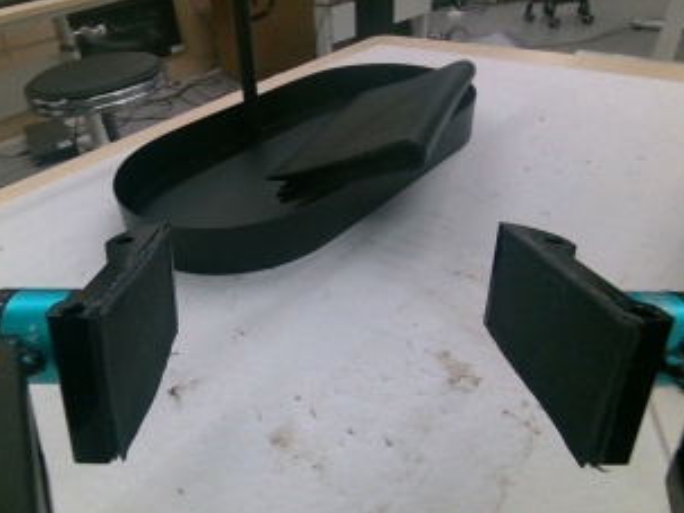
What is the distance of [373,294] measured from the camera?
245 mm

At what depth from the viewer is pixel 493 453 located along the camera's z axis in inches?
6.98

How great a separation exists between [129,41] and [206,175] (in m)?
2.551

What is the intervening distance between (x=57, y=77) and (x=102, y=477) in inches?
43.69

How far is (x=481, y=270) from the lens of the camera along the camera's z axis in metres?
0.257

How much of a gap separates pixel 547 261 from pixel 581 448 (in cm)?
3.2

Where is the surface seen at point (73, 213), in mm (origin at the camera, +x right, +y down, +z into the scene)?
(-186, -30, 319)

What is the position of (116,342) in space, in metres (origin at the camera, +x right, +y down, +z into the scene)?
(-0.035, 0.013, 0.072)

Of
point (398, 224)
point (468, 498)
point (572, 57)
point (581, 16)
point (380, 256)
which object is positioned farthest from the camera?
point (581, 16)

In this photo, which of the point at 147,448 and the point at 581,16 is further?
the point at 581,16

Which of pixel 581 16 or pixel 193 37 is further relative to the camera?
pixel 581 16

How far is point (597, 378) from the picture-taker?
0.259 ft

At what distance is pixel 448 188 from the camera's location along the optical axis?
0.324 meters

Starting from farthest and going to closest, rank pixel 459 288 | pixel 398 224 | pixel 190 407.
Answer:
pixel 398 224 > pixel 459 288 > pixel 190 407

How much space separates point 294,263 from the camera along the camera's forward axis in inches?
10.49

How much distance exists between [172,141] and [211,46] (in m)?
2.617

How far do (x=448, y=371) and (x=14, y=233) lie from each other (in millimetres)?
282

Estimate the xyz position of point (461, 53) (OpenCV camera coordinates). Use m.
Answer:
(0.145, -0.251, 0.618)

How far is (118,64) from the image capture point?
1070 millimetres

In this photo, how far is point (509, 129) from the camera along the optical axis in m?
0.393

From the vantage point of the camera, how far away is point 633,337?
0.072 meters

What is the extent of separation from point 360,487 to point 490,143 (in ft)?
0.929

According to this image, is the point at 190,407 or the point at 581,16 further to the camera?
the point at 581,16
